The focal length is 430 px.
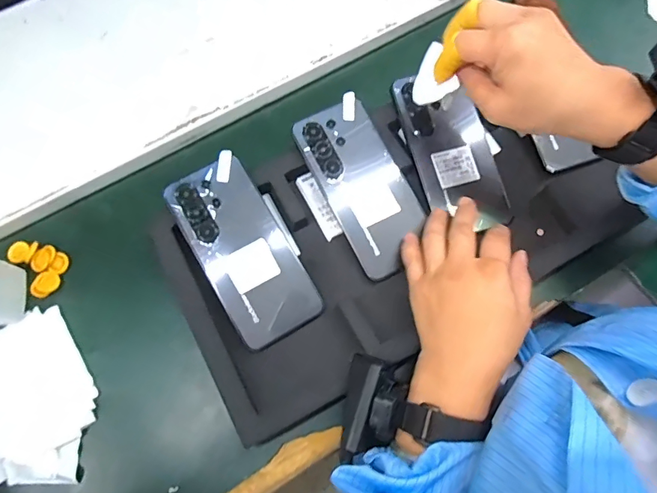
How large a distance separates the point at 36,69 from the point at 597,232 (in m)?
0.615

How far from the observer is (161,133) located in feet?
1.446

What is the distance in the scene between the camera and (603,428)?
0.697 ft

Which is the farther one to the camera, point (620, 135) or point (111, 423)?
point (111, 423)

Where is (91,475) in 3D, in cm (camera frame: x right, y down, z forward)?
(-19.9, 19.2, 36.4)

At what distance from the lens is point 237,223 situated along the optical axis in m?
0.396

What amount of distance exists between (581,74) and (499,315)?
17.6cm

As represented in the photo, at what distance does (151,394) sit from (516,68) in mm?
393

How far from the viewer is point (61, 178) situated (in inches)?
16.91

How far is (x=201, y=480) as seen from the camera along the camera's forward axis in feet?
1.195

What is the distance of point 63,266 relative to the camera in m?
0.415

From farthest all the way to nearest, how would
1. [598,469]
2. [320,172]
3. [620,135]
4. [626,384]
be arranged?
[320,172]
[620,135]
[626,384]
[598,469]

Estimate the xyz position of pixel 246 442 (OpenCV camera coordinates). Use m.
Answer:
(-0.065, 0.156, 0.344)

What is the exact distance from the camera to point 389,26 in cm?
48.9

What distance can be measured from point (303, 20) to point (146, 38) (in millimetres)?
176

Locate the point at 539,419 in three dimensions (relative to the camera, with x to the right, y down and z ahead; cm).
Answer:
(11.8, 9.7, 24.3)

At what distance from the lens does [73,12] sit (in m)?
0.496

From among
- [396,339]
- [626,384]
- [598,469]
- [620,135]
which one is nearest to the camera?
[598,469]

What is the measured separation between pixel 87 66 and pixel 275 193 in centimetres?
26.7

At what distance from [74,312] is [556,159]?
0.486m

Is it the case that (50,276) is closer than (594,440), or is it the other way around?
(594,440)

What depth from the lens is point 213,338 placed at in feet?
1.217

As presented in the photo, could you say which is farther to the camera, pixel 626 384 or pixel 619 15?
pixel 619 15
